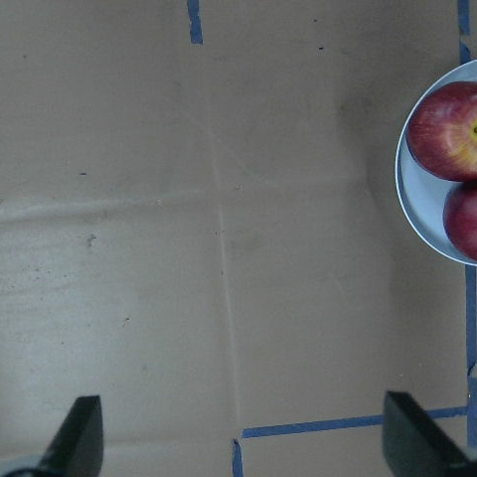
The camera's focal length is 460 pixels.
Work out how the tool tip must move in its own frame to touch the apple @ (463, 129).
The TCP reaches the apple @ (463, 129) after a tool-frame translation of 0.182 metres right, 0.121 metres up and 0.204 metres forward.

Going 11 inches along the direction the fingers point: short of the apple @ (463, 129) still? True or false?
false

